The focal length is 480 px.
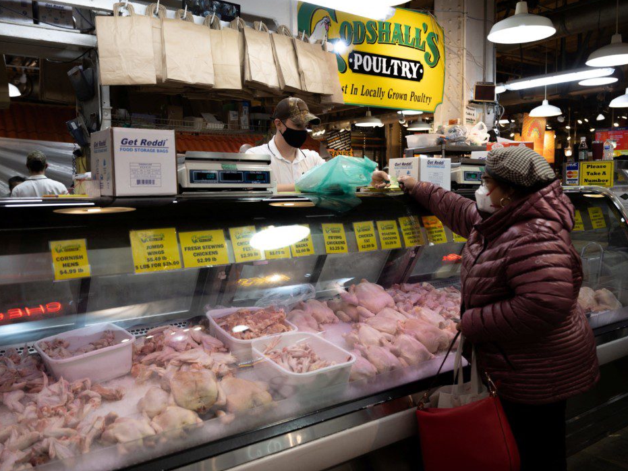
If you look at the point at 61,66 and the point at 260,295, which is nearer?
the point at 260,295

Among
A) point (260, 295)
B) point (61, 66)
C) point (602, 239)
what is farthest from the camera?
point (61, 66)

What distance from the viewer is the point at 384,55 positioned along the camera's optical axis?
21.8 feet

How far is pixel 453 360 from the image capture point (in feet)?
8.44

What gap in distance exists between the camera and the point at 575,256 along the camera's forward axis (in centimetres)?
216

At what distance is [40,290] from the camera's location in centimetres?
217

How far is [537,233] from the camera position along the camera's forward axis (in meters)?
2.05

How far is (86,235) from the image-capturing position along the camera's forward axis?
1.99 metres

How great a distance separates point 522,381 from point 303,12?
532 centimetres

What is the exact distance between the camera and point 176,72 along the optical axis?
178 inches

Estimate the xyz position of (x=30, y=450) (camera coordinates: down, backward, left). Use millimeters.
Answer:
(718, -1582, 947)

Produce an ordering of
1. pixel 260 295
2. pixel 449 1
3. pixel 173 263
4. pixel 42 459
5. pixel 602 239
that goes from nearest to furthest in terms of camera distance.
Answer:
pixel 42 459
pixel 173 263
pixel 260 295
pixel 602 239
pixel 449 1

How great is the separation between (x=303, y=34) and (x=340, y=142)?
10288 mm

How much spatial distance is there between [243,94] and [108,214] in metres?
3.65

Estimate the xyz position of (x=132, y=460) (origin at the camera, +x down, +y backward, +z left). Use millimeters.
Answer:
(780, -1648, 629)

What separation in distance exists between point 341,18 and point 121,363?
219 inches

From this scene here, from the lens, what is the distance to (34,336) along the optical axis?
2.15m

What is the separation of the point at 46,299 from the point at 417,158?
2227mm

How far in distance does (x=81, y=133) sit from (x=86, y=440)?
4202 mm

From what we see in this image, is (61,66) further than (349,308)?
Yes

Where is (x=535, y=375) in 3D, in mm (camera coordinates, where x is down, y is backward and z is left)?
(642, -2218, -1017)

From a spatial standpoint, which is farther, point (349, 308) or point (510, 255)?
point (349, 308)

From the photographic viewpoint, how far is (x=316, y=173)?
2611 mm
